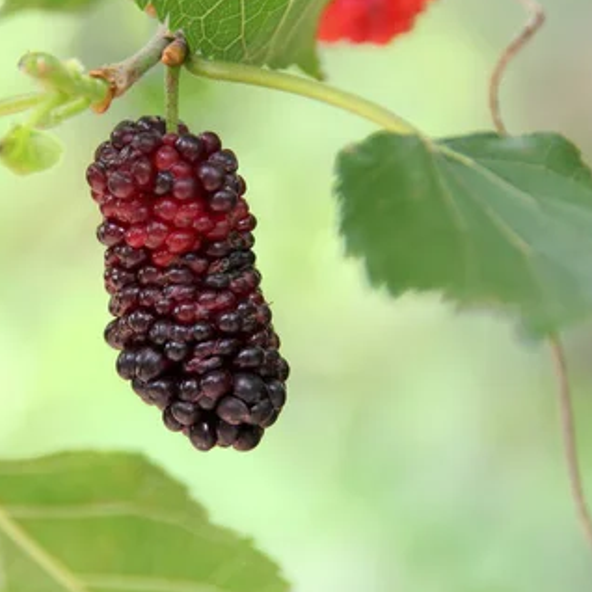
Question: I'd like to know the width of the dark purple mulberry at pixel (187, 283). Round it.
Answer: 1 centimetre

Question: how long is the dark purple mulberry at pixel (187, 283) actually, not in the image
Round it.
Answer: 3 centimetres

